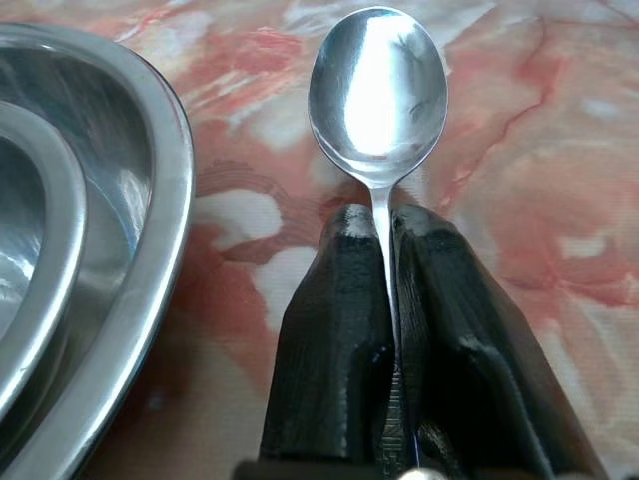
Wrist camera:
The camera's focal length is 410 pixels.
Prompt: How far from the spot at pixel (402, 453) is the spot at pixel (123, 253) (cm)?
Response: 9.0

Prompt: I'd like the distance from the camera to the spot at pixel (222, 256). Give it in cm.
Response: 11.8

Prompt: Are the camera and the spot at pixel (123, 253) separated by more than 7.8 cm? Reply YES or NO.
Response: YES.

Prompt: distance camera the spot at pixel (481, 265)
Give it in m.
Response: 0.073

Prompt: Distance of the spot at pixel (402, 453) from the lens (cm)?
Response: 7.2

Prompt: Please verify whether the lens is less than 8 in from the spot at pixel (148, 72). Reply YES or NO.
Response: YES.

